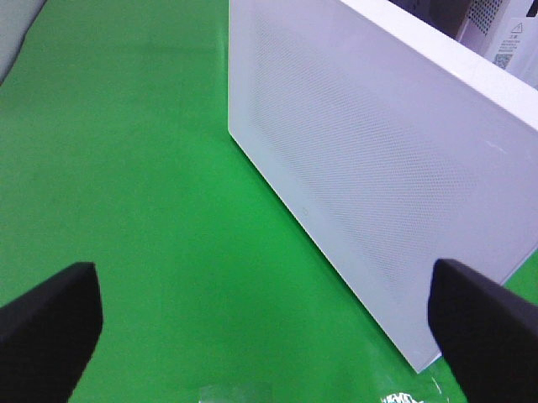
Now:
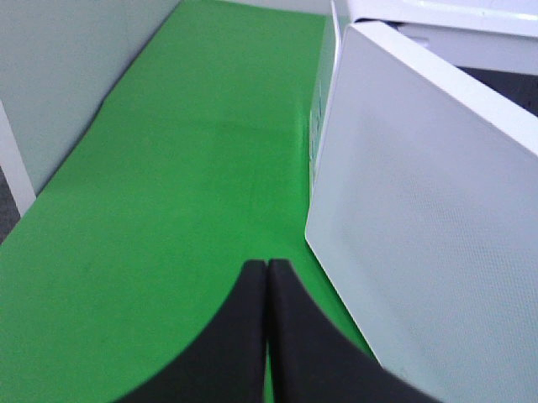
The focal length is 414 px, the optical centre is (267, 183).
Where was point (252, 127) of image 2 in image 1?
[176, 47]
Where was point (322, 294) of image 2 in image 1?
[246, 174]
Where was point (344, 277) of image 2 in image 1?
[260, 154]
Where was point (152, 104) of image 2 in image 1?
[75, 34]
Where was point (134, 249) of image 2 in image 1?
[77, 157]
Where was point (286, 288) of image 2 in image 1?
on the gripper
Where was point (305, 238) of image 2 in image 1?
[229, 132]
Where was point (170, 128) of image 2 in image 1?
[95, 54]
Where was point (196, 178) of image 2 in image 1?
[126, 95]
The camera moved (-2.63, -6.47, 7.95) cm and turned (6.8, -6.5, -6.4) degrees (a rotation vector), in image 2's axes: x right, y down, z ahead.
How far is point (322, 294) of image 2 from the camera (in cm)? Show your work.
In image 1: (246, 174)
Lens distortion: small
With the camera's turn undone = (246, 174) rotated by (-6.8, 6.5, 6.4) degrees = (291, 224)
Parallax in y = 224 - 294 = -70 px
Pixels from centre = 224 - 183 = 41 px
Depth = (focal length * move down - pixels from centre * move ahead) / parallax = (414 * (-6.47) - 41 * 7.95) / (-70) = (-2678.58 - 325.95) / (-70) = -3004.53 / (-70) = 42.9 cm
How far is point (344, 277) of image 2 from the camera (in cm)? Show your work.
In image 1: (260, 154)
Lens distortion: small
With the camera's turn undone = (260, 154) rotated by (-6.8, 6.5, 6.4) degrees = (308, 205)
Parallax in y = 205 - 277 = -72 px
Pixels from centre = 205 - 183 = 22 px
Depth = (focal length * move down - pixels from centre * move ahead) / parallax = (414 * (-6.47) - 22 * 7.95) / (-72) = (-2678.58 - 174.9) / (-72) = -2853.48 / (-72) = 39.6 cm
